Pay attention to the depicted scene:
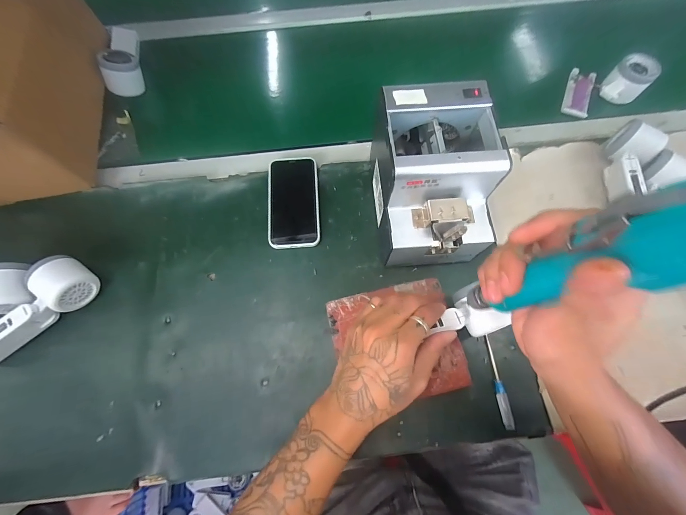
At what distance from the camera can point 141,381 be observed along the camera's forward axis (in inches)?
15.27

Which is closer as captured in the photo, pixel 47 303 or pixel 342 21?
pixel 47 303

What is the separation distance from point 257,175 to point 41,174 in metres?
0.287

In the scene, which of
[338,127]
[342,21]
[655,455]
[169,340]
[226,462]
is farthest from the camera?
[338,127]

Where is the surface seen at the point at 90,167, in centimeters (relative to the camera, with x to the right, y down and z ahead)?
(-38.2, -13.6, 46.0)

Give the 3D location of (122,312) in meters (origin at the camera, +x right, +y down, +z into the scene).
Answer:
(-0.305, 0.075, 0.419)

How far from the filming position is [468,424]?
0.365 metres

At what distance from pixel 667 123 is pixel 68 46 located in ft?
3.210

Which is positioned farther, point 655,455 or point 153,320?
point 153,320

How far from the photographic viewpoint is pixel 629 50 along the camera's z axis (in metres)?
1.067

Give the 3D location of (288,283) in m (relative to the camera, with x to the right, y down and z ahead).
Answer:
(-0.076, 0.036, 0.424)

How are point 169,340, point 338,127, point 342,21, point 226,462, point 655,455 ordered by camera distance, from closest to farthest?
point 655,455 → point 226,462 → point 169,340 → point 342,21 → point 338,127

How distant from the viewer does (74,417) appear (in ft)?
1.389

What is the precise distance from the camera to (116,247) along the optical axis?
0.439m

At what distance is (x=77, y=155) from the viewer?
1.448 ft

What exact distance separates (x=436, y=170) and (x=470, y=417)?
29.4 centimetres

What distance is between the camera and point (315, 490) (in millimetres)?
266

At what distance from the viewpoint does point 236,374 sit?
0.387m

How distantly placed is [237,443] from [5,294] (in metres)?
0.343

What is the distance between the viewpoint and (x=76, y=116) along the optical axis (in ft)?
1.499

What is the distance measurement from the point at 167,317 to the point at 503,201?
49.6 centimetres

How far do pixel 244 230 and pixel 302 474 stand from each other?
1.039ft

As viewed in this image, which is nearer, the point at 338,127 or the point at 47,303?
the point at 47,303
